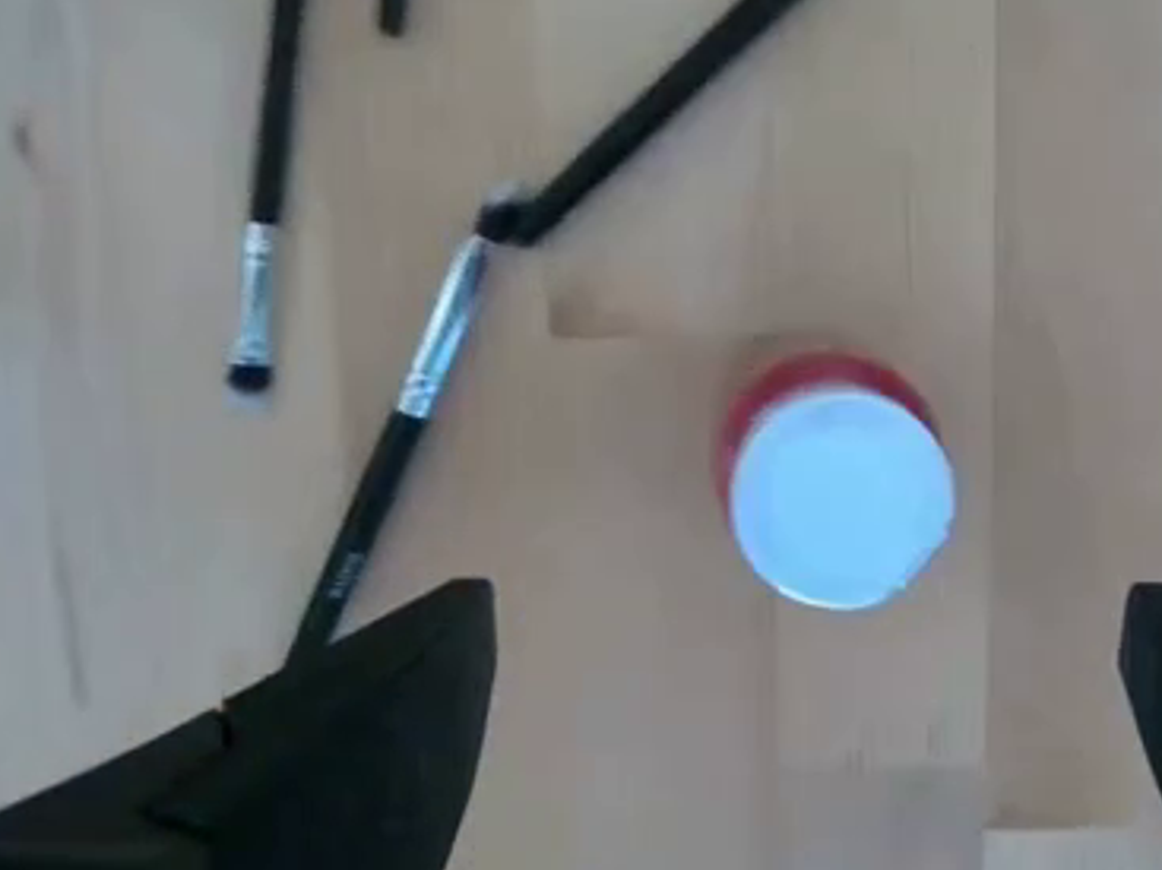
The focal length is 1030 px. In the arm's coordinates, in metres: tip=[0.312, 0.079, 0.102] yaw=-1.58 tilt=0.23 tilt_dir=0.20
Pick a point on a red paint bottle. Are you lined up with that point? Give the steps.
Red paint bottle: pixel (831, 485)
Where the gripper would land: (818, 585)
Error right in the picture ≈ 0.001 m
Error up in the picture ≈ 0.012 m
Picture right, in the arm's axes = (cos(yaw), sin(yaw)) = (cos(-1.58), sin(-1.58)) = (-0.009, -1.000)
Picture up, in the arm's axes = (-sin(yaw), cos(yaw)) = (1.000, -0.009)
Move = error right * picture right + error up * picture up = 0.001 * (-0.009, -1.000) + 0.012 * (1.000, -0.009) = (0.012, -0.001) m
Goal = tip + move = (0.312, 0.079) + (0.012, -0.001) = (0.324, 0.078) m
Distance to move = sqrt(0.012^2 + (-0.001)^2) = 0.012 m
Lined up (within 0.02 m)? 0.012 < 0.02, so yes
